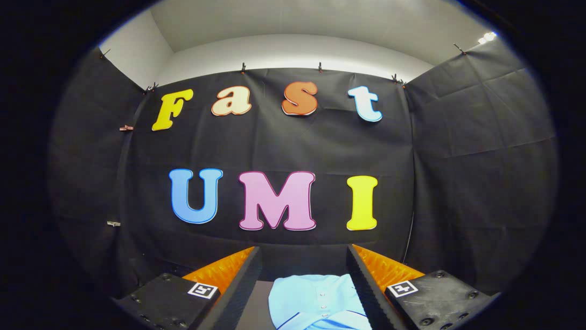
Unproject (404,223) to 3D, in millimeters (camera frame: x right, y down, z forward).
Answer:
(566, 339, 725)

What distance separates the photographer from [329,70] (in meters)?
0.96

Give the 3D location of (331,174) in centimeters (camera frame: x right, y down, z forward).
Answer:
(17.6, 4.9, 79.6)

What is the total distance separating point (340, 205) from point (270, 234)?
0.35 m

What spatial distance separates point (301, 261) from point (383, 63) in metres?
1.91

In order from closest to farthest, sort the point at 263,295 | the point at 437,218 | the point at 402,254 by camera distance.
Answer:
the point at 263,295
the point at 437,218
the point at 402,254

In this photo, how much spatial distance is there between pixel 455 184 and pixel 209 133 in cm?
125.1

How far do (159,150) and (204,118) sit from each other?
35.7 cm

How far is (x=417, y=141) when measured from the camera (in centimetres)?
80.4

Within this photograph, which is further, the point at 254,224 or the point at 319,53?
the point at 319,53

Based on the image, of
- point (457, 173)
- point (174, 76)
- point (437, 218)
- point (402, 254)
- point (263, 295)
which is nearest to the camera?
point (263, 295)

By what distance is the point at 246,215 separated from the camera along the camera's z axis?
2.441 feet

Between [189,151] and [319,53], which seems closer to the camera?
[189,151]

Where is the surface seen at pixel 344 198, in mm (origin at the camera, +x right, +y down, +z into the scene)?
(236, 175, 766)

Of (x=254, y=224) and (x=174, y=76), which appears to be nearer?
(x=254, y=224)

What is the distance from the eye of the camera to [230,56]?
3.993 ft

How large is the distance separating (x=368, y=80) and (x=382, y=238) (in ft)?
3.47

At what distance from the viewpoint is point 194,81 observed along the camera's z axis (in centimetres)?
96.3

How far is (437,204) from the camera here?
62.3 cm

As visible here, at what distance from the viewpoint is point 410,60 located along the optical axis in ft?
4.42

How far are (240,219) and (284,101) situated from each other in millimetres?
713

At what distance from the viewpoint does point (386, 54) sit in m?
1.32

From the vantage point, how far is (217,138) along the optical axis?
33.01 inches
